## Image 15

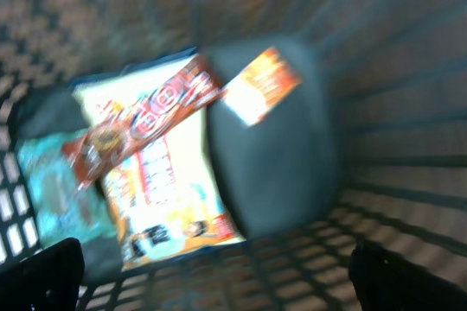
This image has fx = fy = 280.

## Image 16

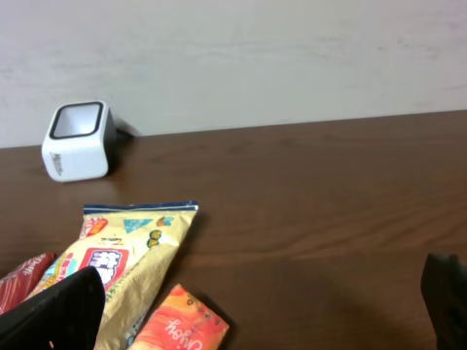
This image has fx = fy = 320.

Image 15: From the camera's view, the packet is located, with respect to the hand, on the left.
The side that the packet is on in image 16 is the left.
